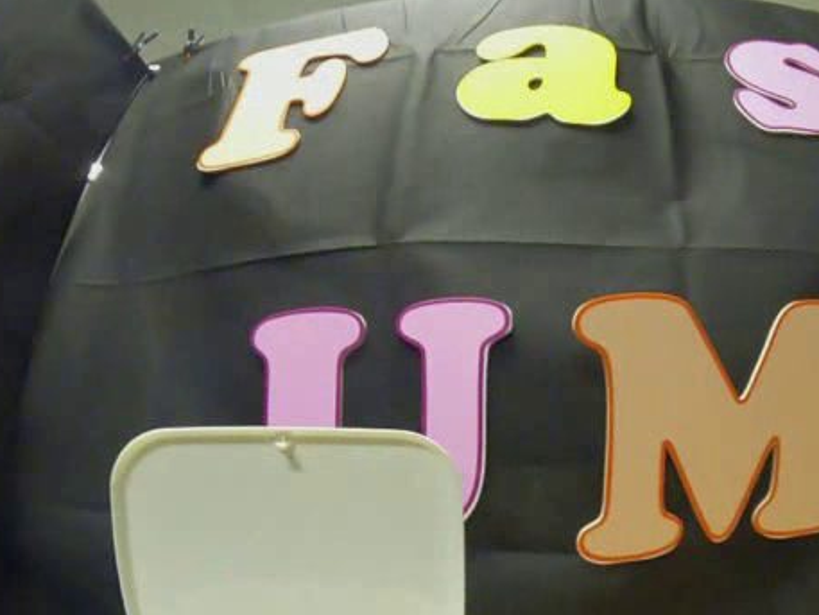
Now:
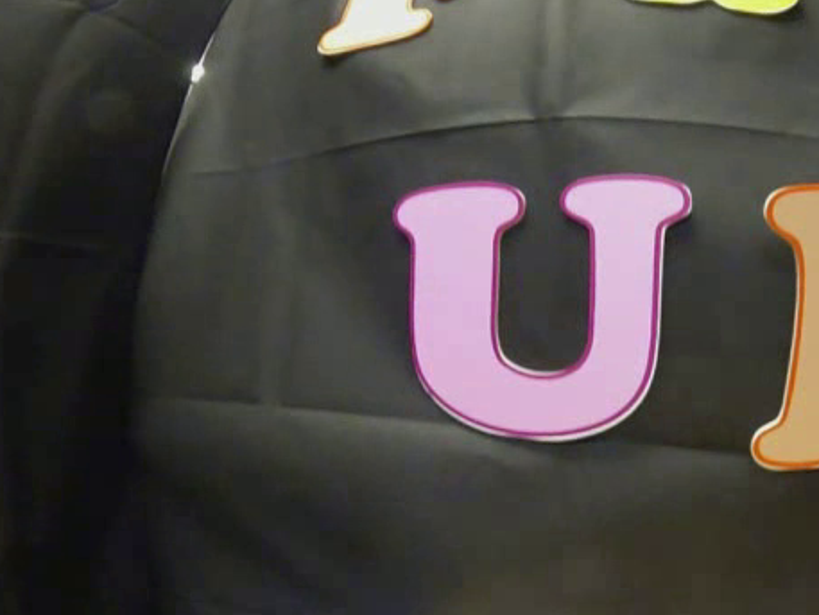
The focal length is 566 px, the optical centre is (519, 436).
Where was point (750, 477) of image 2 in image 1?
[582, 572]
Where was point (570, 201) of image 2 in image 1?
[405, 325]
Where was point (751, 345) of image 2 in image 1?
[571, 450]
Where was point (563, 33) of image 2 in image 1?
[412, 155]
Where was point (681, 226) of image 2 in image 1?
[503, 344]
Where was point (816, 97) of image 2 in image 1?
[636, 207]
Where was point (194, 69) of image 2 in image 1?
[89, 173]
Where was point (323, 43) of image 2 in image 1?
[202, 160]
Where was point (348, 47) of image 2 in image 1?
[223, 165]
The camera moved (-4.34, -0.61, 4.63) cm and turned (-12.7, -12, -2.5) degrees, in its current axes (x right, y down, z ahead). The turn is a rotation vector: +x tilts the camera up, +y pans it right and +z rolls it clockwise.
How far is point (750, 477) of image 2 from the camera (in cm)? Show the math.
Same point in image 1: (582, 572)
Lens distortion: too large to triangulate
Depth by eye ≈ 51.3 cm
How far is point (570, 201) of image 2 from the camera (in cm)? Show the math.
Same point in image 1: (405, 325)
Lens distortion: too large to triangulate
Depth by eye ≈ 49.7 cm
